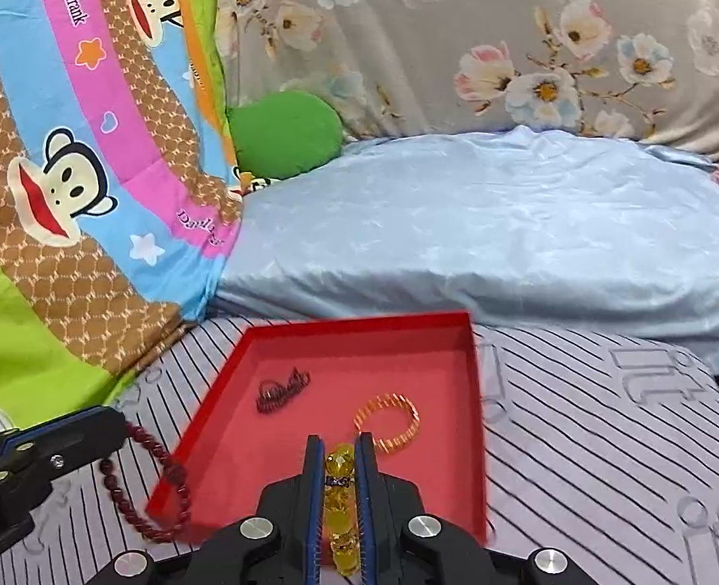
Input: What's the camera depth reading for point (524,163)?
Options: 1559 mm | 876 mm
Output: 876 mm
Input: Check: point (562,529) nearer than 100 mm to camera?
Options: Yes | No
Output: No
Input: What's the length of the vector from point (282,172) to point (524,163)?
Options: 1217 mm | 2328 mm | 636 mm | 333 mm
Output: 636 mm
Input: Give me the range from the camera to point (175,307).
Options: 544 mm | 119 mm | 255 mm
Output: 544 mm
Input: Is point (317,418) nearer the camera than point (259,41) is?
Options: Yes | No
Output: Yes
